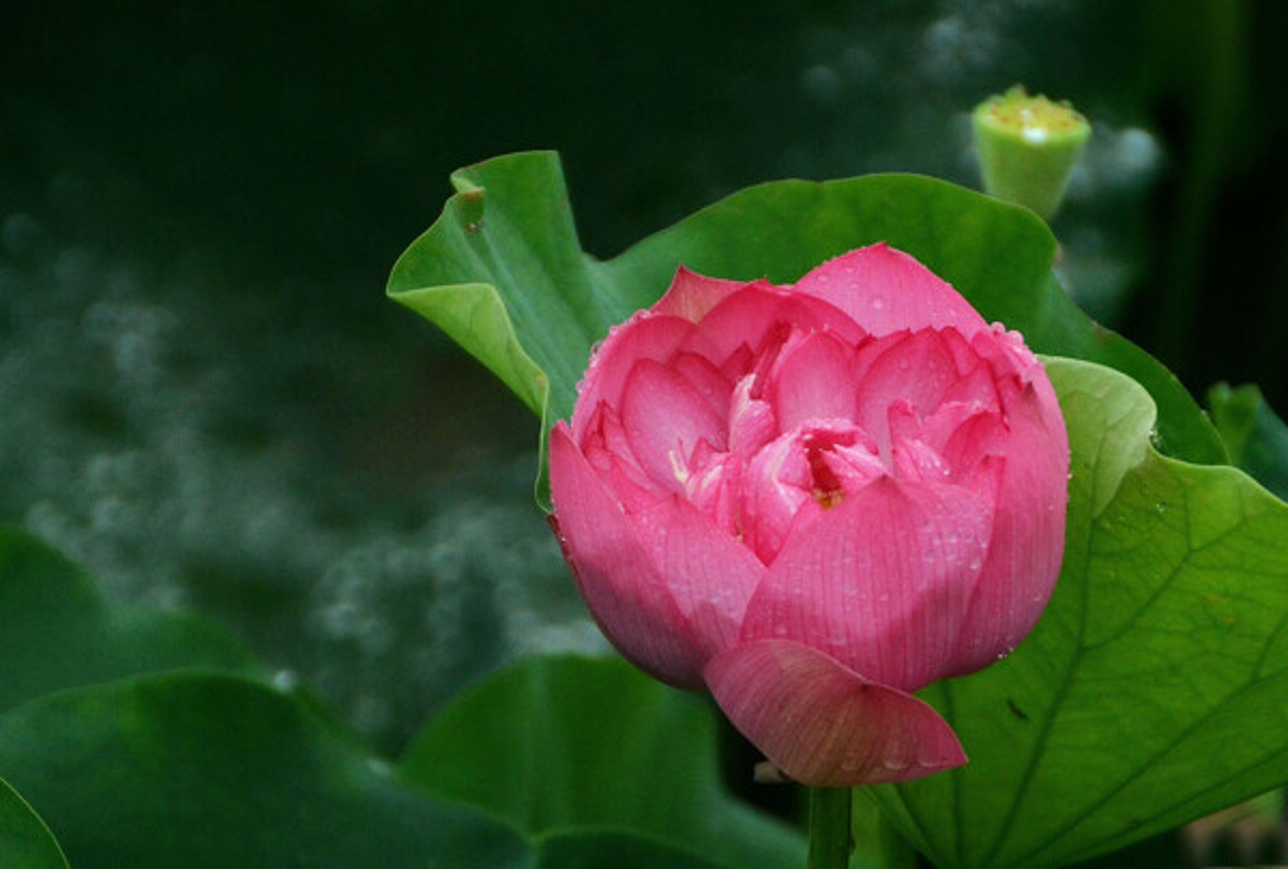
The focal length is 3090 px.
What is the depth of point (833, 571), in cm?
79.1
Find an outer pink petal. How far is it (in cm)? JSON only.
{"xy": [1020, 531], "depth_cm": 80.4}
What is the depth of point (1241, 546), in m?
0.92
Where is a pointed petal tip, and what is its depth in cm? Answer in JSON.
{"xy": [827, 717], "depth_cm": 80.0}
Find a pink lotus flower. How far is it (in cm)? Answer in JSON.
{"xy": [816, 503], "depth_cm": 80.7}
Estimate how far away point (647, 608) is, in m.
0.81
